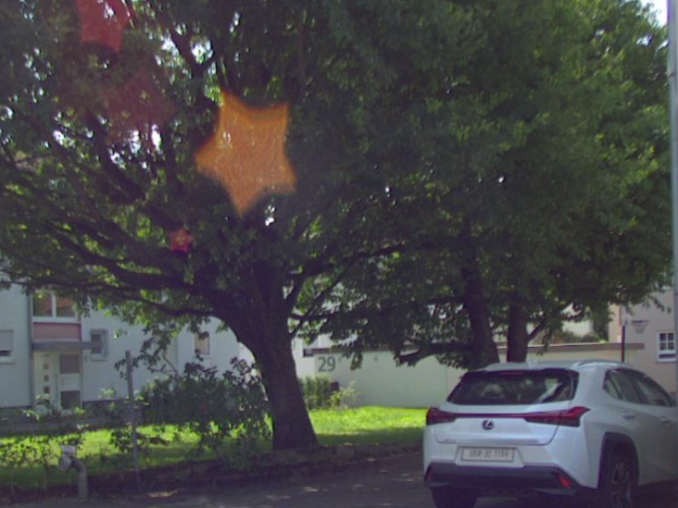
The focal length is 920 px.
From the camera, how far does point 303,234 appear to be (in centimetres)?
1395

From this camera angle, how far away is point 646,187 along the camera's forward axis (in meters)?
18.7

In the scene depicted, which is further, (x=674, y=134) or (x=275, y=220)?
(x=275, y=220)

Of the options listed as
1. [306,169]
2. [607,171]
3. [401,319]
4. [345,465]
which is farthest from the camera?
[401,319]

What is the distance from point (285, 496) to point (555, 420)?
4.20 meters

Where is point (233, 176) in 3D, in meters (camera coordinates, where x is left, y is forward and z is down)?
(1.42, 12.49, -1.01)

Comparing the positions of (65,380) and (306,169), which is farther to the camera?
(65,380)

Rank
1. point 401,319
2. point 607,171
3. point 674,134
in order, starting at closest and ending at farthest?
point 674,134 → point 607,171 → point 401,319

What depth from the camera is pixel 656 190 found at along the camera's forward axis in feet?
65.0

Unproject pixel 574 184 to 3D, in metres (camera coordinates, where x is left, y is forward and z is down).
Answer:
(-3.81, 16.01, -1.06)

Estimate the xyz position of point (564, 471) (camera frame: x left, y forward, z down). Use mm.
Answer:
(-1902, 7985, 1801)

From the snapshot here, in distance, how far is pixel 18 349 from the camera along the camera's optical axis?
2840 cm

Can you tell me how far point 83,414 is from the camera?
25.7 m

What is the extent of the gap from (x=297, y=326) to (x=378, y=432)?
10.1 meters

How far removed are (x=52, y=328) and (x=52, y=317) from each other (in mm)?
403

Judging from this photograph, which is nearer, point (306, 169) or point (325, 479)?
point (306, 169)

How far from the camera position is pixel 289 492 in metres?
11.7

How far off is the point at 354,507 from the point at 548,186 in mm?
7854

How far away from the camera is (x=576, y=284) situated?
76.5ft

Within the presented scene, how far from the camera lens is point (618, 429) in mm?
8415

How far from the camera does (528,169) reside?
15738 mm

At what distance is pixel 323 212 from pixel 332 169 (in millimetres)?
557

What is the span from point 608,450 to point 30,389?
2390 centimetres
